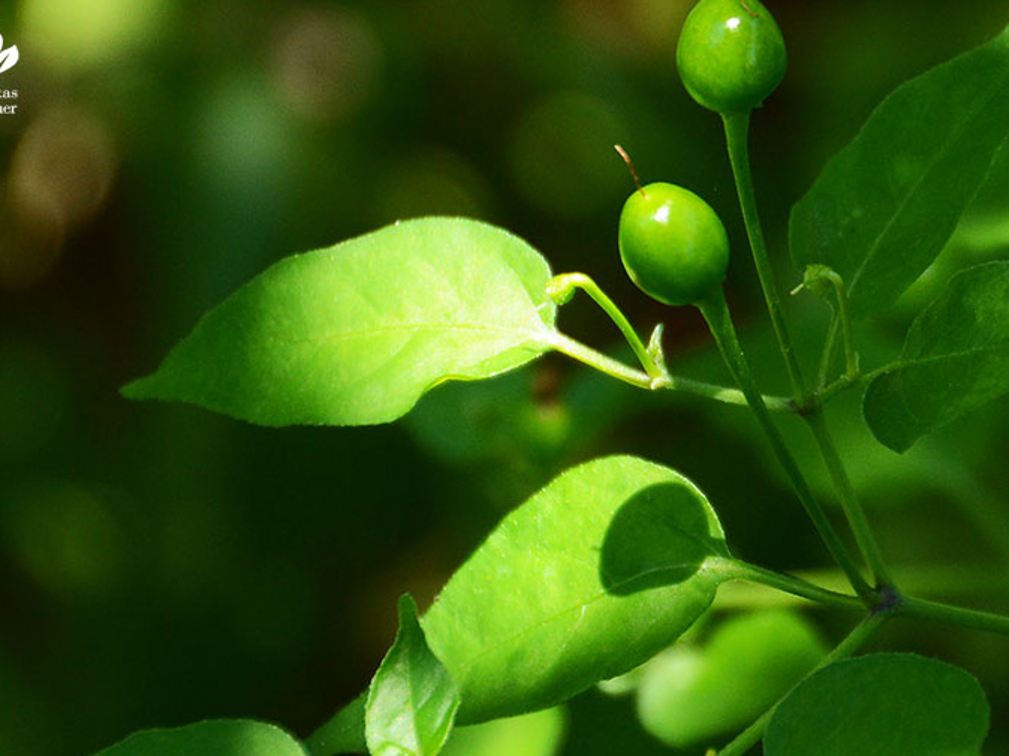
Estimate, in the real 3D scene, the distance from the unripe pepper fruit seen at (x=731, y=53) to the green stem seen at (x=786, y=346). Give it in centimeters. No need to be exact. Looks like 2cm.
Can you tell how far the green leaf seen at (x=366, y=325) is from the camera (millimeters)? Estimated at 154mm.
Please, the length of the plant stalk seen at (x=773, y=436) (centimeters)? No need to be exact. It comes to about 2cm.
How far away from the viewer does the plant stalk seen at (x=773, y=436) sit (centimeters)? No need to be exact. The depth is 15cm.
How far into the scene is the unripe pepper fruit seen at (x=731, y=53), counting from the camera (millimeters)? I'd estimate 148mm.
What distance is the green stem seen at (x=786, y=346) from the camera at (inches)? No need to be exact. It's about 6in away.
